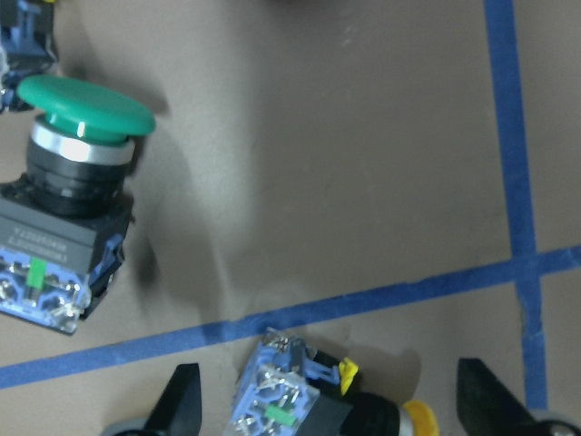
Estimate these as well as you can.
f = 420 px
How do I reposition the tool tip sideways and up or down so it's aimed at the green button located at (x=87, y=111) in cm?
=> Move the gripper 7.1 cm to the left and 9.2 cm up.
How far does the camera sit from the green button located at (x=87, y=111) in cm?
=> Roughly 12.0 cm from the viewpoint.
